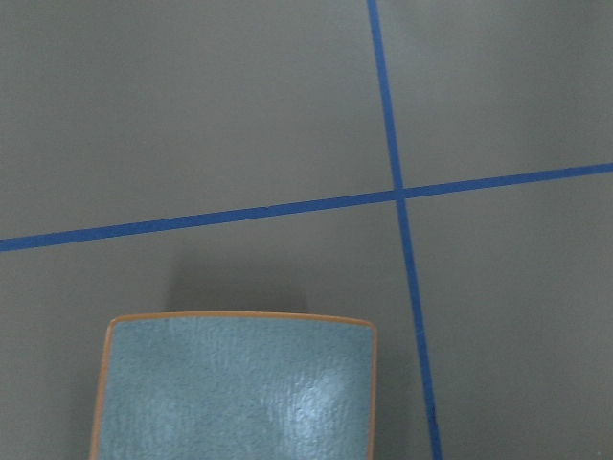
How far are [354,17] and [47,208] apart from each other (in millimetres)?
343

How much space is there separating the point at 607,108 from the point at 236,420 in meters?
0.519

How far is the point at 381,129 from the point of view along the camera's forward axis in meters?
0.448

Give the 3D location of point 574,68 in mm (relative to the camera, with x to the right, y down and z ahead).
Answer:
(304, -185, 502)

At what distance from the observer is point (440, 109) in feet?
1.520

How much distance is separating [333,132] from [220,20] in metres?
0.151

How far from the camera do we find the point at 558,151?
1.605ft

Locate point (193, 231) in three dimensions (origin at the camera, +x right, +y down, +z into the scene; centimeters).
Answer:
(-10.2, 0.0, 40.3)

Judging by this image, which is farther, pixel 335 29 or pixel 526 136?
pixel 526 136

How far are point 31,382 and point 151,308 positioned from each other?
112 mm

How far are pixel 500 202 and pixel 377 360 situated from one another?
0.210m

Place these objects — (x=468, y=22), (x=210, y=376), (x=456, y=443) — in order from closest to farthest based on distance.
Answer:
1. (x=210, y=376)
2. (x=456, y=443)
3. (x=468, y=22)

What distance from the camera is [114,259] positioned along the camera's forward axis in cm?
38.8

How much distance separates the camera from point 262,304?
41.0 centimetres

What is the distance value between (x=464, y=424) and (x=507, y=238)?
194mm

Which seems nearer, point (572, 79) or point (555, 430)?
point (555, 430)

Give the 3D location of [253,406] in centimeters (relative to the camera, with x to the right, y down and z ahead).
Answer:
(-4.1, 13.5, 34.4)

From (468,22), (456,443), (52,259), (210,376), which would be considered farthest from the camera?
(468,22)

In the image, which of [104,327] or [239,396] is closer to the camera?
[239,396]

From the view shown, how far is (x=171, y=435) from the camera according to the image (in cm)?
33.1

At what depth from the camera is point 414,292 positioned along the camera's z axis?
44.2 centimetres

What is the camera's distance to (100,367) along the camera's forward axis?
1.240 ft

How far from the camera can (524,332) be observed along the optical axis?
464 mm
